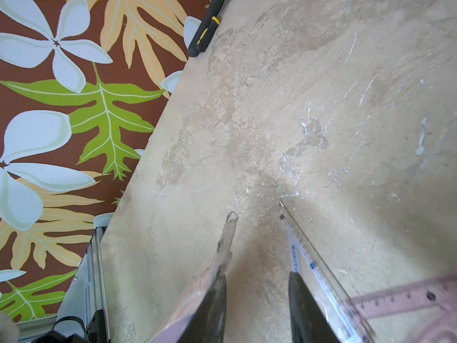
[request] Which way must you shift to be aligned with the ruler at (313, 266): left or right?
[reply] right
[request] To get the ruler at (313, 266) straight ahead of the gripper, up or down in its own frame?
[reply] down
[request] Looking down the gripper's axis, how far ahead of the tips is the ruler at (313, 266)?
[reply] 5.4 centimetres
